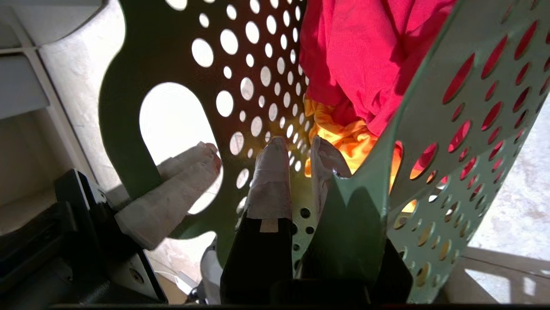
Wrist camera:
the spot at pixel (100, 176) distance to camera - 155.6 centimetres
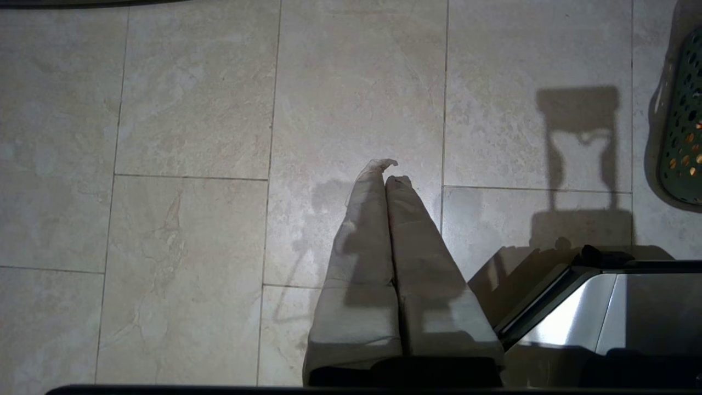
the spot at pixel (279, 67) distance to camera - 75.4 centimetres
